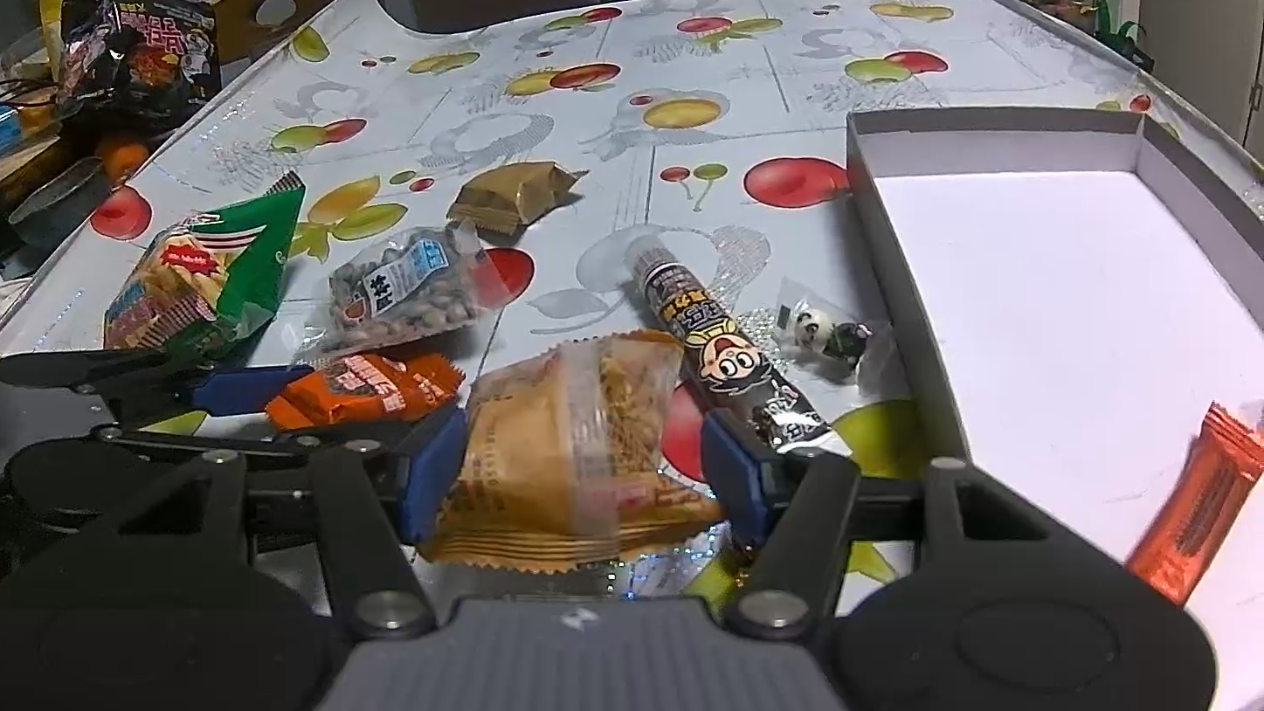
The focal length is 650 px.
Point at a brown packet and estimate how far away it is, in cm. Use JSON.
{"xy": [509, 198], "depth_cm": 33.3}
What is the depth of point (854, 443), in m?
0.197
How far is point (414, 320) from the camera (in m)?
0.272
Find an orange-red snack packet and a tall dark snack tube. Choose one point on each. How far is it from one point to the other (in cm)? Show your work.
Orange-red snack packet: pixel (358, 388), depth ~ 23.8 cm
Tall dark snack tube: pixel (737, 376), depth ~ 21.7 cm
Offset in the image plane ~ 14.0 cm
Depth offset = 23.8 - 21.7 = 2.1 cm
Straight-line distance = sqrt(offset in the image plane**2 + depth offset**2) = sqrt(14.0**2 + 2.1**2) = 14.2 cm
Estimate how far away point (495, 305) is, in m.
0.291
